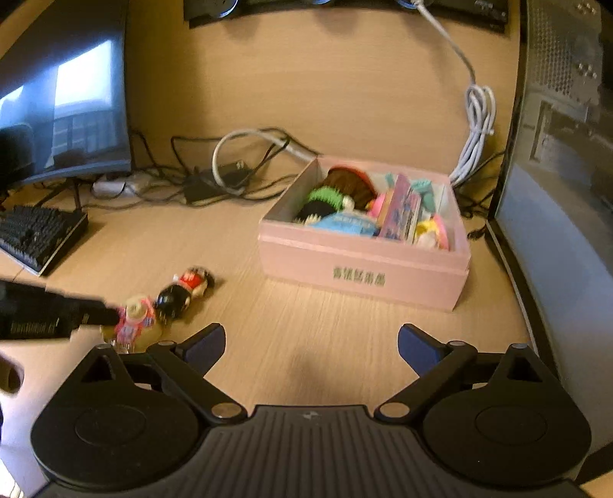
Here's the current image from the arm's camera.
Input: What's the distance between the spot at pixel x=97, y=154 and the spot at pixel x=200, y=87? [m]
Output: 0.206 metres
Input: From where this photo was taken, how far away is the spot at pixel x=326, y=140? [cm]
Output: 40.7 centimetres
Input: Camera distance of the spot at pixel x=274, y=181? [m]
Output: 0.465 metres
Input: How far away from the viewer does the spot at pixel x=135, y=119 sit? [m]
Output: 0.448 metres
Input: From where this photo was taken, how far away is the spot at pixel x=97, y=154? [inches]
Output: 13.8 inches
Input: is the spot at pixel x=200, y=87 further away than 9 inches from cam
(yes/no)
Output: yes
